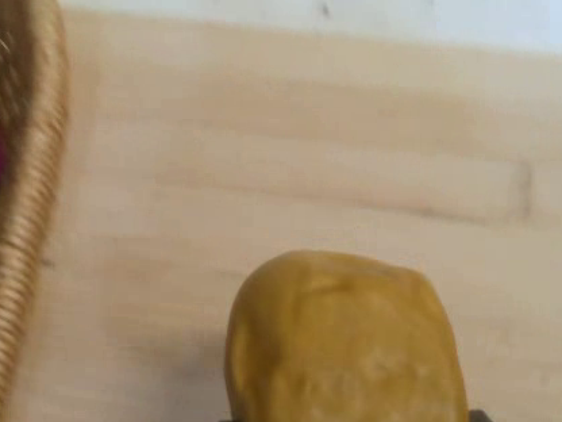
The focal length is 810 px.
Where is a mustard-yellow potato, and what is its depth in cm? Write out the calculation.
Location: (343, 375)
Opposite edges: (239, 419), (466, 419)
Size in the image = 466 - 239 = 227 px
Physical size: about 4.5 cm
Distance from the camera = focal length * physical size / size in the image = 810 * 4.5 / 227 = 16.1 cm
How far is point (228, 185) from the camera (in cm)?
28.6
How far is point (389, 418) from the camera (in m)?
0.16
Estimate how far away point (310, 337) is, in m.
0.17
